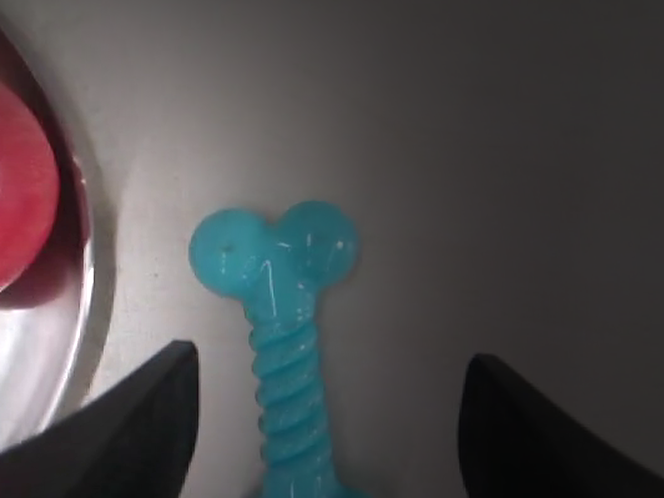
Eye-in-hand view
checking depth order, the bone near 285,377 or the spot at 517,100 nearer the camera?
The bone near 285,377 is closest.
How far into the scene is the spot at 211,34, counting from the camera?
It's roughly 0.237 m from the lens.
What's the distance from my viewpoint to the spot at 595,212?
It's roughly 0.249 m from the lens.
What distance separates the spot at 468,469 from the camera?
About 0.115 m from the camera.
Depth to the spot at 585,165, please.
I'd say 0.250 m.
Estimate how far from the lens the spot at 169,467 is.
Approximately 0.100 m.
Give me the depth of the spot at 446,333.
Depth: 0.241 m.
